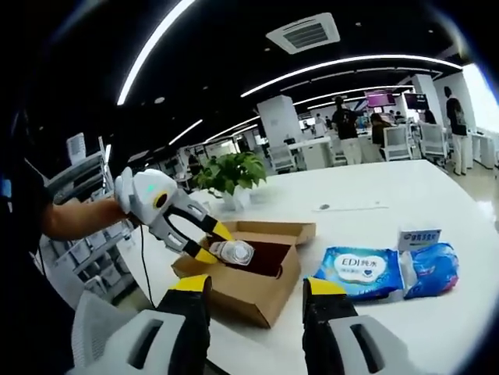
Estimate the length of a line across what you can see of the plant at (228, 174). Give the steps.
Real size ≈ 34.7 cm
Opposite edges: (197, 185), (262, 163)
Size in pixels = √((262 - 197)² + (185 - 163)²) = 69 px
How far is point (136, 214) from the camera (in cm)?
18.0
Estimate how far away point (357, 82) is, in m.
4.039
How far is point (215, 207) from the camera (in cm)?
105.2
